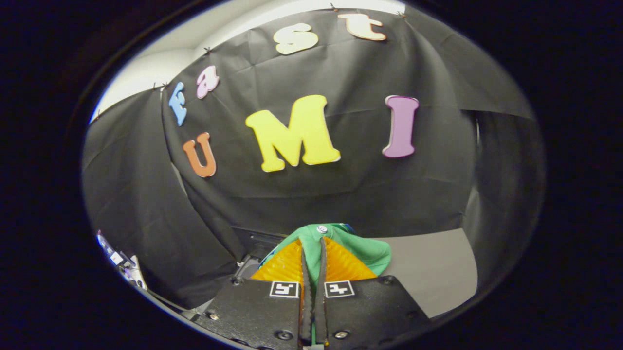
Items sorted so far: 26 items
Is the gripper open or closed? The gripper appears to be closed or nearly closed, with its fingers close together.
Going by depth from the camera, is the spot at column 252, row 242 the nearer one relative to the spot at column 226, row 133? yes
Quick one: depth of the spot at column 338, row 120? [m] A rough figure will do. about 0.55 metres
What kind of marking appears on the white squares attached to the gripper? Black, blocky fiducial-style patterns
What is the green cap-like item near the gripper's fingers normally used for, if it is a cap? Wearing on the head
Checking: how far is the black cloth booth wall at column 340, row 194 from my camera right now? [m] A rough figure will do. about 0.69 metres
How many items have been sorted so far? 26 items
